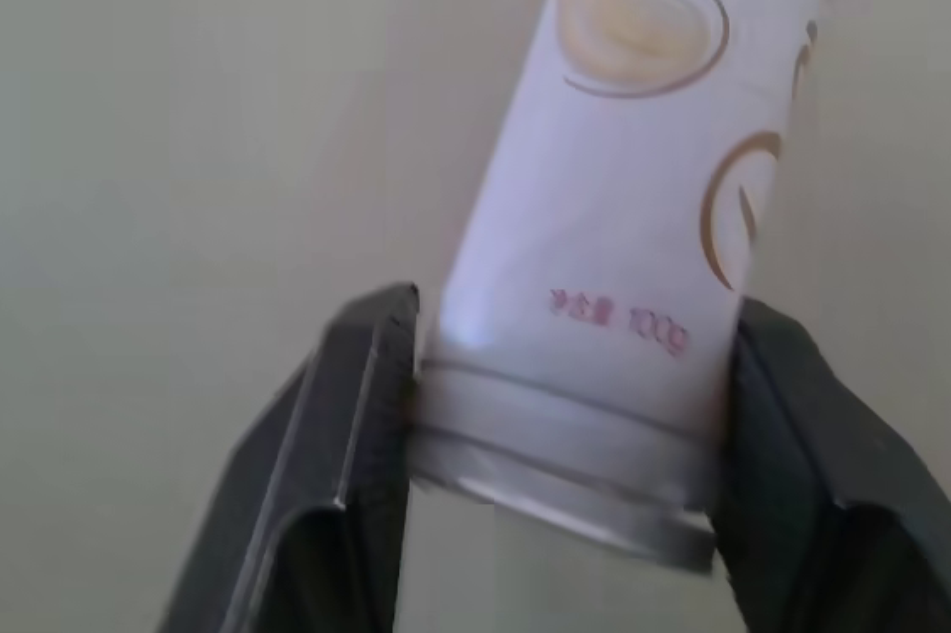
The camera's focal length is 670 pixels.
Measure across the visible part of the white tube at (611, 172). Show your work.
Actual size ≈ 3.6 cm
Opposite edges: (499, 146), (762, 207)
Apparent size = sqrt((762 - 499)^2 + (207 - 146)^2) = 270 px
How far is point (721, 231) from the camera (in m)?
0.081
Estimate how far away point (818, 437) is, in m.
0.063
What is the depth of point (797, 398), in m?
0.067
